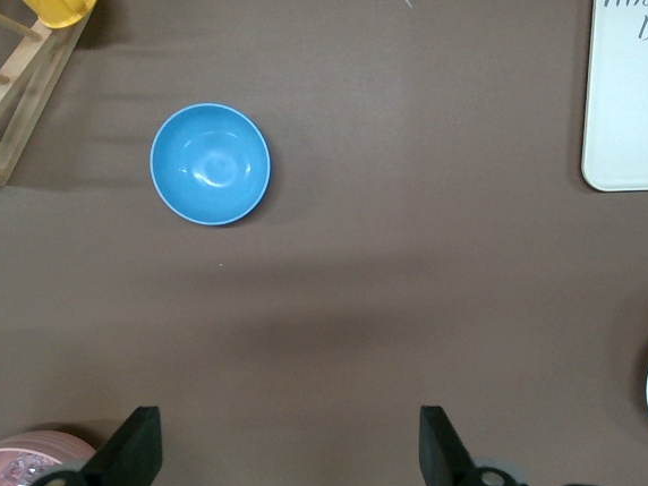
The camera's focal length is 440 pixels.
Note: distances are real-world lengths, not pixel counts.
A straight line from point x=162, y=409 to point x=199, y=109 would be 0.401 meters long.
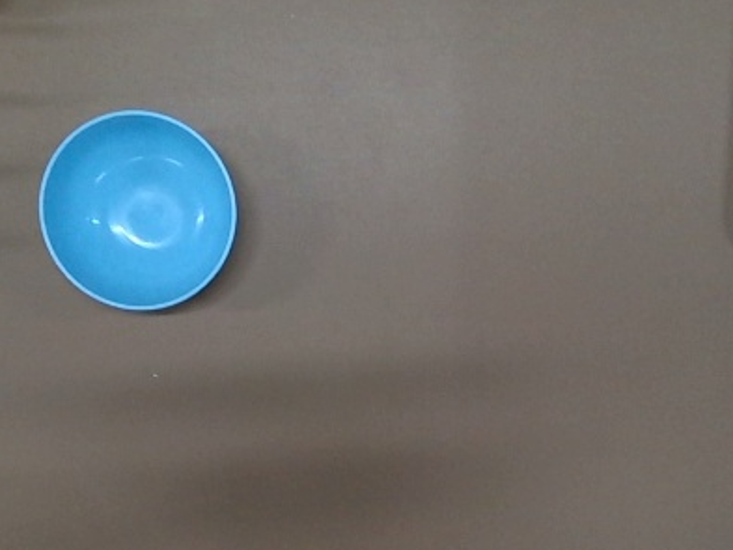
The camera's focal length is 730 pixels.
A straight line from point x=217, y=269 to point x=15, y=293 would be 0.167 meters long.
